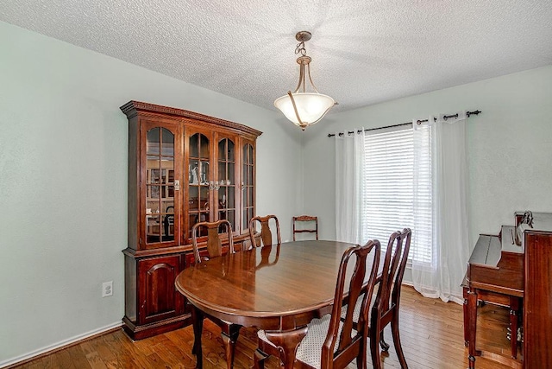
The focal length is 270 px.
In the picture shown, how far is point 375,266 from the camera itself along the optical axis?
1452mm

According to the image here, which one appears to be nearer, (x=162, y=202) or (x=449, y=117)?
(x=162, y=202)

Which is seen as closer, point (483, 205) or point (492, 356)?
point (492, 356)

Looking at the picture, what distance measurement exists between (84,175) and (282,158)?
2741 mm

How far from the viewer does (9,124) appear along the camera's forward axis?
78.9 inches

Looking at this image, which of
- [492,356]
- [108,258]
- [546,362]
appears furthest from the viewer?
[108,258]

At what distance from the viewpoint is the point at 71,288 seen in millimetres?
2262

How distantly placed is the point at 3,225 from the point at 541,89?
16.3 feet

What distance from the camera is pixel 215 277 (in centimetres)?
165

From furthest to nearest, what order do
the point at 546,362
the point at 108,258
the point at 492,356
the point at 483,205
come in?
the point at 483,205, the point at 108,258, the point at 492,356, the point at 546,362

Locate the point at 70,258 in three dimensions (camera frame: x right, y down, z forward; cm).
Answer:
(-174, 63, 226)

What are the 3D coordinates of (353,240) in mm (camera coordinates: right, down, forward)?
(1149, 835, 3980)

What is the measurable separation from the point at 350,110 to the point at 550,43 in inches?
87.4

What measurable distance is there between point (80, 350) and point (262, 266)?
1683mm

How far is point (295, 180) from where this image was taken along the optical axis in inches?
182

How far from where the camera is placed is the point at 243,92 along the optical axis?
11.3ft

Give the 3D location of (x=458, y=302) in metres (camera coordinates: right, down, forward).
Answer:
(2.09, 1.35, 3.06)

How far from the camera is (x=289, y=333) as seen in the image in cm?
125

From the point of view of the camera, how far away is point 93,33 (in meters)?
2.13

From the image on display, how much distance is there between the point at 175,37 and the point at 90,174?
139 centimetres

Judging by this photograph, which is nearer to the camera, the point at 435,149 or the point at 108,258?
the point at 108,258

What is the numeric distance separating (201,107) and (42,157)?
5.39ft

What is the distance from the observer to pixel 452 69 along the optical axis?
2.78 m
